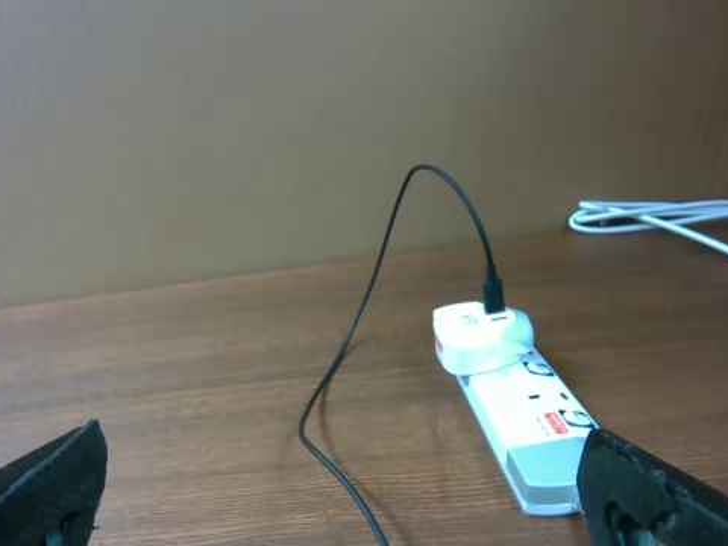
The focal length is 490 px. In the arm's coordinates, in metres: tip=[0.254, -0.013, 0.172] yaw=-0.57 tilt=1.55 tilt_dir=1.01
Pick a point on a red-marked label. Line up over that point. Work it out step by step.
Red-marked label: pixel (554, 419)
Spot straight below the gripper: below the picture
Error right in the picture ≈ 0.111 m
Error up in the picture ≈ 0.167 m
Picture right, in the arm's axes = (cos(yaw), sin(yaw)) = (cos(-0.57), sin(-0.57)) = (0.842, -0.540)
Picture up, in the arm's axes = (-sin(yaw), cos(yaw)) = (0.540, 0.842)
Move = error right · picture right + error up · picture up = 0.111 · (0.842, -0.540) + 0.167 · (0.540, 0.842) = (0.184, 0.081) m
Goal = tip + move = (0.254, -0.013) + (0.184, 0.081) = (0.438, 0.068) m
Length of the move = √(0.184² + 0.081²) = 0.201 m
Already lined up (within 0.02 m)? 0.201 ≥ 0.02, so no
